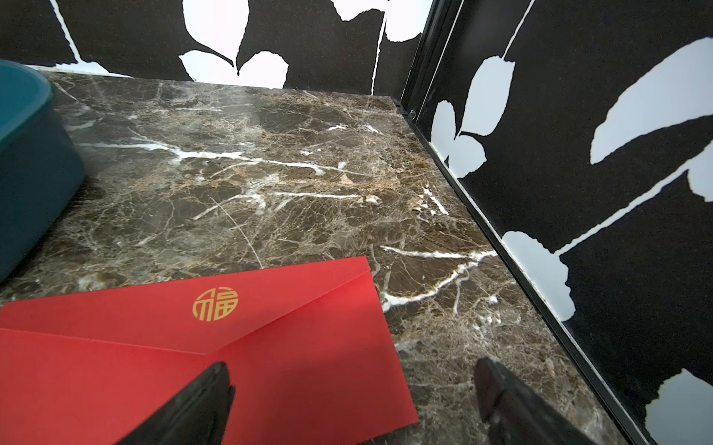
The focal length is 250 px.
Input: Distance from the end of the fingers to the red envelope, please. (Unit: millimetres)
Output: Approx. 147 mm.
